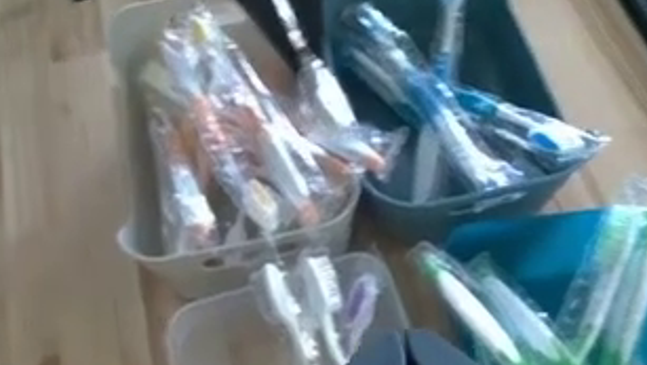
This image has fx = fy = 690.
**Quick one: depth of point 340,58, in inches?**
Point 340,58 sits about 19.7 inches away.

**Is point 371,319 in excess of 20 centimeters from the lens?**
yep

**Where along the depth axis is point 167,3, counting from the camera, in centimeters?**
The depth is 48.0 centimeters.

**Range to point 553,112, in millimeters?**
It's 433 millimeters away.

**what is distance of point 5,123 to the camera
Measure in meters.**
It's about 0.531 meters away.

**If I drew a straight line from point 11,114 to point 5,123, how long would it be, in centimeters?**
Close to 0.8 centimeters.

